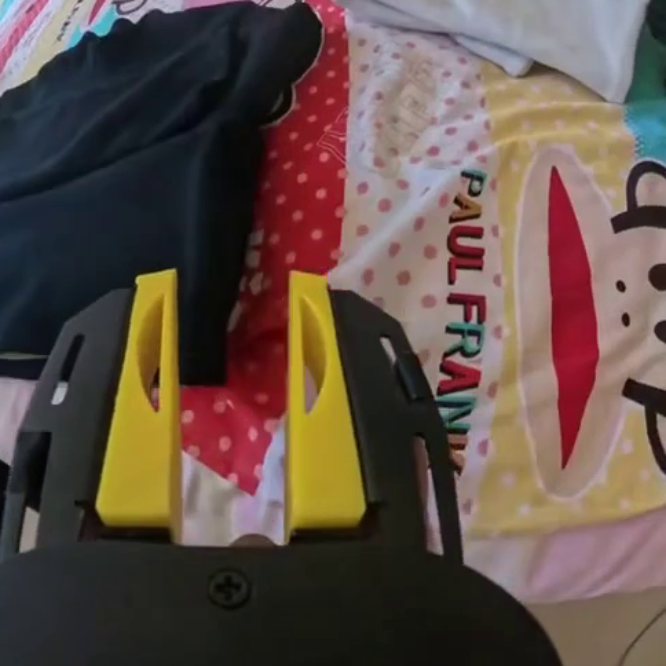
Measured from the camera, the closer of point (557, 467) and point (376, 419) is point (376, 419).
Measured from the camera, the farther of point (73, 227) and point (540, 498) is point (73, 227).
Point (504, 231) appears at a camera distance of 8.9 in.
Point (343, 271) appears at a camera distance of 8.3 in.
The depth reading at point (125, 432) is 2.6 in.
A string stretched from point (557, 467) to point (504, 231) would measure 5.3 in.
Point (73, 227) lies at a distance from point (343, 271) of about 9.0 in.
